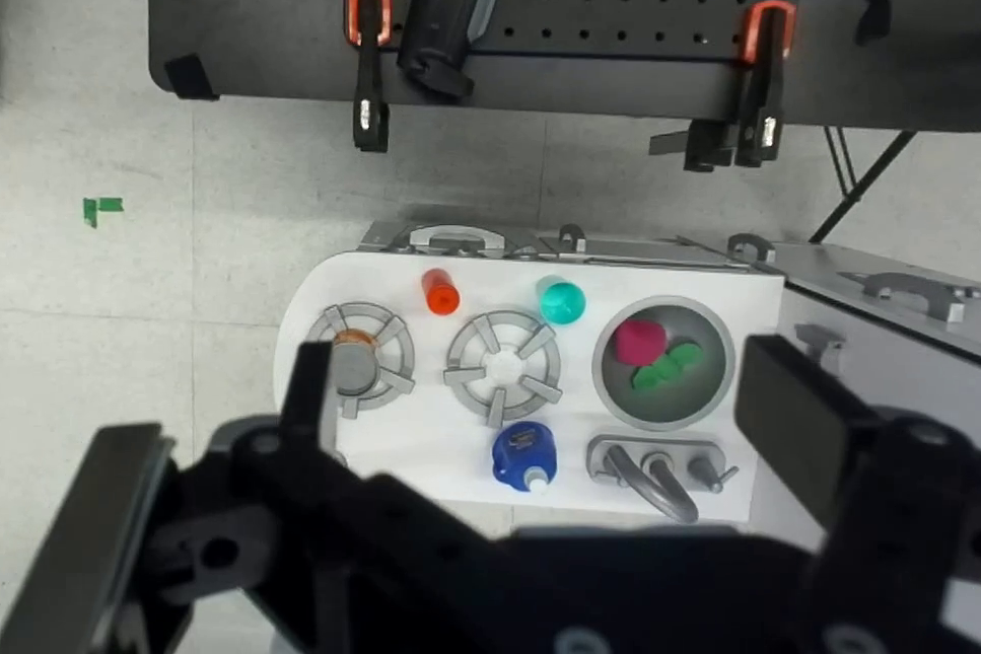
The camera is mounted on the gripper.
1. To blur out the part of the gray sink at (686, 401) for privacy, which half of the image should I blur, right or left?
Right.
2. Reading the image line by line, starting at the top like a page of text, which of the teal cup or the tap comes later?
The tap.
